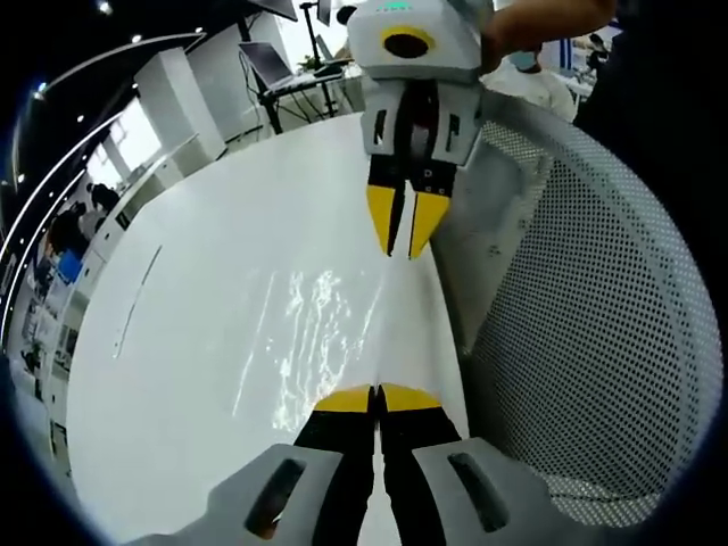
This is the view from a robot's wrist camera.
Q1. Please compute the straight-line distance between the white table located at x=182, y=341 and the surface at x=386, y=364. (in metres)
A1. They're about 0.275 metres apart.

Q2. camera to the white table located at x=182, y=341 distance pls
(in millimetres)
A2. I'd estimate 245 millimetres.

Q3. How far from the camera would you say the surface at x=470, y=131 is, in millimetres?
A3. Close to 121 millimetres.

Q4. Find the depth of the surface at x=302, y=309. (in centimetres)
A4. Somewhere near 24.4 centimetres.

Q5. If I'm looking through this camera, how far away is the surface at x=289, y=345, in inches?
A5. 8.7 inches.

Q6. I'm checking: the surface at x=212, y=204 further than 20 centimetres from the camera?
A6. yes

